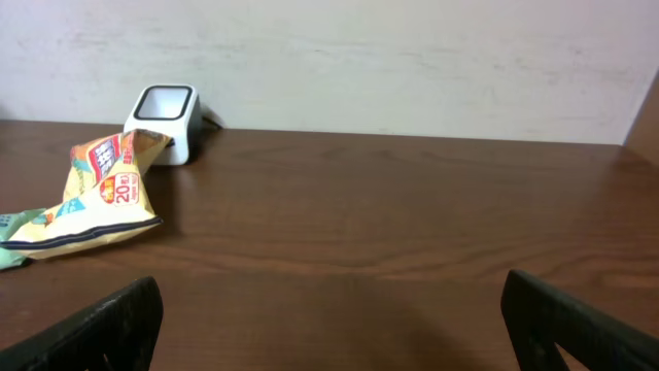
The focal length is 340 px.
[INFO] depth of the surface at 315,295 (cm): 30
[INFO] closest to lens, the surface at 617,239 or the surface at 370,338: surface at 370,338
[INFO] camera-to-surface at 471,31 distance (cm): 52
[INFO] the surface at 597,187 to the surface at 471,31 straight line (cm): 30
[INFO] depth order the surface at 142,319 vs the surface at 597,187 - farther: surface at 597,187
[INFO] camera depth of the surface at 267,100 (cm): 59
[INFO] distance from the surface at 142,319 to the surface at 617,239 (cm): 48
